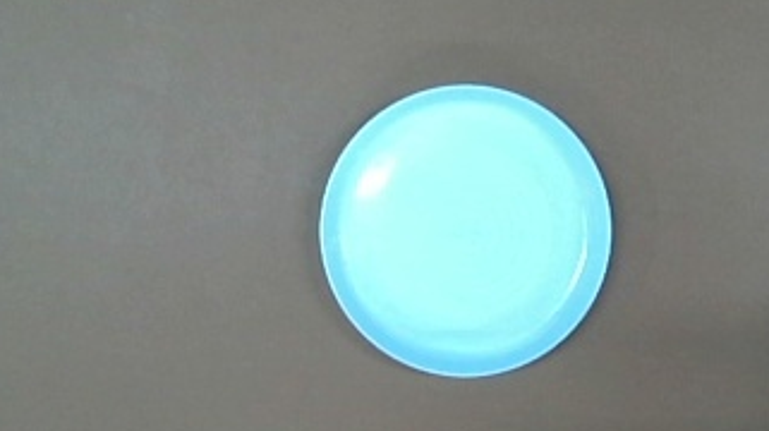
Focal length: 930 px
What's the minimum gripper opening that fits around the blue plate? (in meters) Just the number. 0.185
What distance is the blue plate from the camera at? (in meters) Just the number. 0.605
